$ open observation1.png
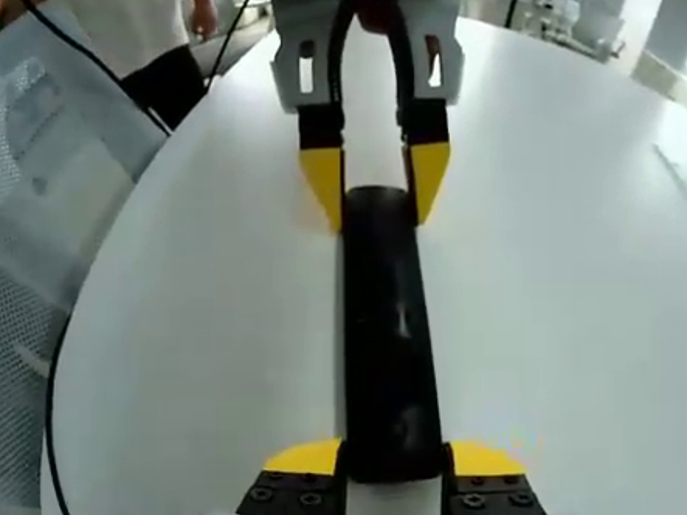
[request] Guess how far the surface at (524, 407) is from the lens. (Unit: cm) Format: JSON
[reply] {"estimate_cm": 12.4}
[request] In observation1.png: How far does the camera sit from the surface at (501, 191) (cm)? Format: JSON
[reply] {"estimate_cm": 20.8}
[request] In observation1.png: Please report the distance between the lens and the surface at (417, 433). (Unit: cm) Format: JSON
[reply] {"estimate_cm": 10.1}
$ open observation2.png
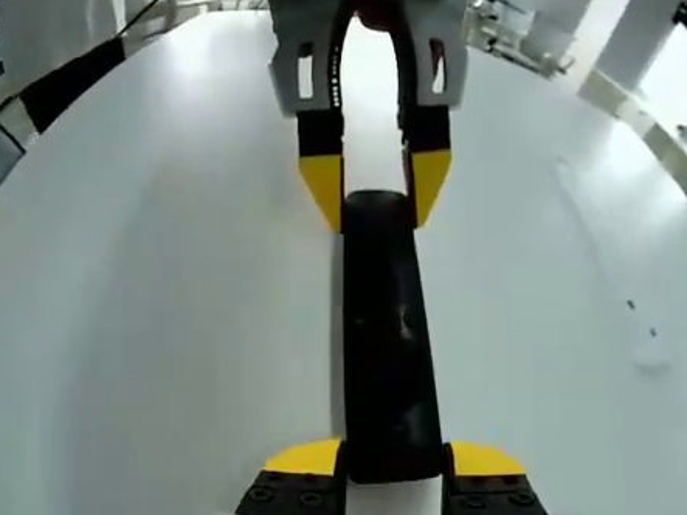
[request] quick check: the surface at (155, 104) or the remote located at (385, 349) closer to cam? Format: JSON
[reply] {"estimate": "remote located at (385, 349)"}
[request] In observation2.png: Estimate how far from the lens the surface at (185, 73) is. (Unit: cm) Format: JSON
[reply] {"estimate_cm": 31.5}
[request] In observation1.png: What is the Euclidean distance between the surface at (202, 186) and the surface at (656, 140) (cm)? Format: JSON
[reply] {"estimate_cm": 58.0}
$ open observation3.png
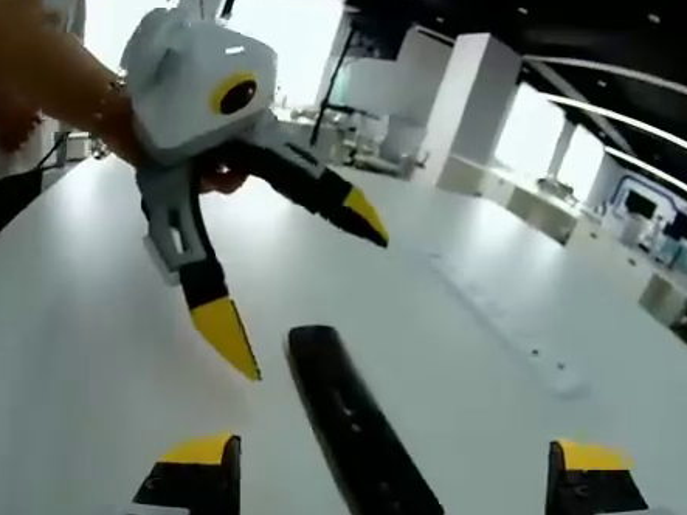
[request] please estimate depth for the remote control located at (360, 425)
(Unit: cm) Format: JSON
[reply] {"estimate_cm": 16.0}
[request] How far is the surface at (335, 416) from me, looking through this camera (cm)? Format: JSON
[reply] {"estimate_cm": 16.5}
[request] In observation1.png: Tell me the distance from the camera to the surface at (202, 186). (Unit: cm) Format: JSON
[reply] {"estimate_cm": 22.0}
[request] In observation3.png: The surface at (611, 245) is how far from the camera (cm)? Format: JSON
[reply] {"estimate_cm": 180.2}
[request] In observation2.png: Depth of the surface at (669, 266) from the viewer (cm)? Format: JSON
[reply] {"estimate_cm": 24.7}
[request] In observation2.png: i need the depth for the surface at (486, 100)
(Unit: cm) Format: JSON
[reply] {"estimate_cm": 38.2}
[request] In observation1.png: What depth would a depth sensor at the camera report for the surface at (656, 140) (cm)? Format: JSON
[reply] {"estimate_cm": 29.7}
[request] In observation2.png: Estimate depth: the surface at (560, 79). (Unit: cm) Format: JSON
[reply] {"estimate_cm": 259.4}
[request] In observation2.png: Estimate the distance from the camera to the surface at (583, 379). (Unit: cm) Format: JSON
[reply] {"estimate_cm": 15.0}
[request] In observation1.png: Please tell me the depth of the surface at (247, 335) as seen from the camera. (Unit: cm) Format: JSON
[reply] {"estimate_cm": 15.3}
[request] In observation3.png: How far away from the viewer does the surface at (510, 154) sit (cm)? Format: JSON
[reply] {"estimate_cm": 415.5}
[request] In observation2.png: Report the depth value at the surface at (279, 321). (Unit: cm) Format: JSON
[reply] {"estimate_cm": 15.3}
